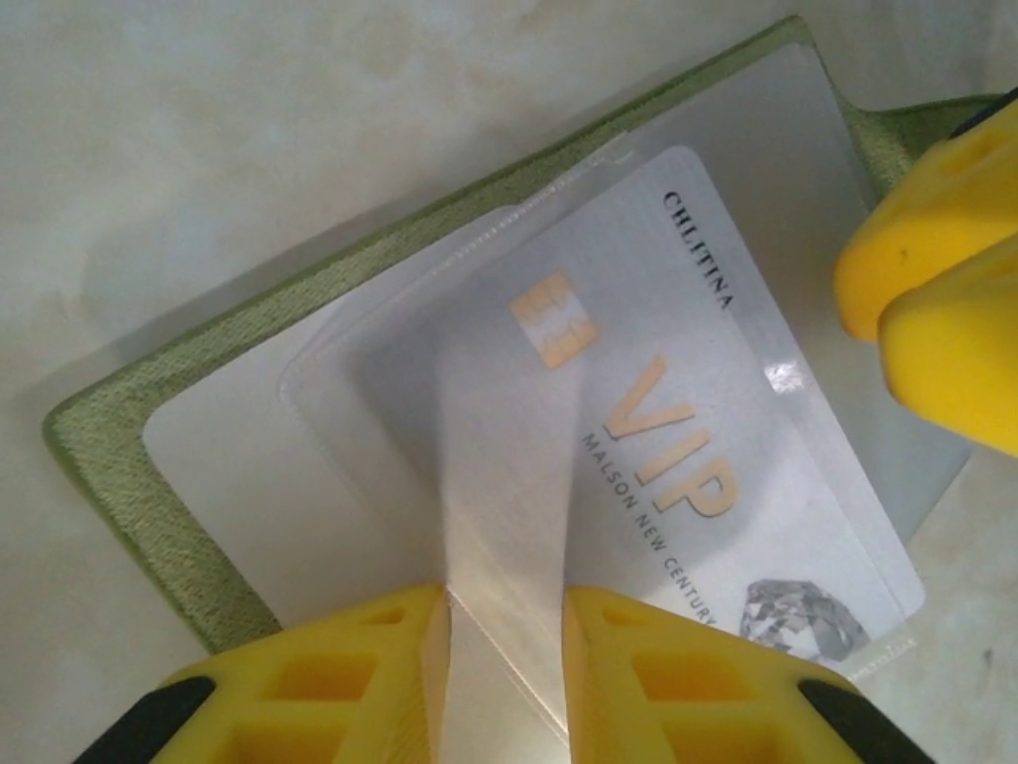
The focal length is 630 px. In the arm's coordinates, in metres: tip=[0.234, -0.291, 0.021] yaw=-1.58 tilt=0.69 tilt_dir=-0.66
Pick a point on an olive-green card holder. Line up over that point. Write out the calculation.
Olive-green card holder: at (143, 478)
Where the gripper would land: (503, 615)
Error right in the picture ≈ -0.048 m
Error up in the picture ≈ 0.021 m
Picture right, in the arm's axes = (cos(yaw), sin(yaw)) = (cos(-1.58), sin(-1.58)) = (-0.009, -1.000)
Picture up, in the arm's axes = (-sin(yaw), cos(yaw)) = (1.000, -0.009)
Move = error right × picture right + error up × picture up = -0.048 × (-0.009, -1.000) + 0.021 × (1.000, -0.009) = (0.021, 0.048) m
Target = tip + move = (0.234, -0.291) + (0.021, 0.048) = (0.255, -0.243) m
Distance to move = √(0.021² + 0.048²) = 0.052 m
Lined up before the move (within 0.02 m)? 0.052 ≥ 0.02, so no
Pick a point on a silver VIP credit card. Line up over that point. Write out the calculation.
Silver VIP credit card: at (700, 414)
Where the gripper would land: (503, 615)
Error right in the picture ≈ 0.030 m
Error up in the picture ≈ 0.030 m
Picture right, in the arm's axes = (cos(yaw), sin(yaw)) = (cos(-1.58), sin(-1.58)) = (-0.009, -1.000)
Picture up, in the arm's axes = (-sin(yaw), cos(yaw)) = (1.000, -0.009)
Move = error right × picture right + error up × picture up = 0.030 × (-0.009, -1.000) + 0.030 × (1.000, -0.009) = (0.030, -0.030) m
Target = tip + move = (0.234, -0.291) + (0.030, -0.030) = (0.264, -0.321) m
Distance to move = √(0.030² + (-0.030)²) = 0.042 m
Lined up before the move (within 0.02 m)? 0.042 ≥ 0.02, so no
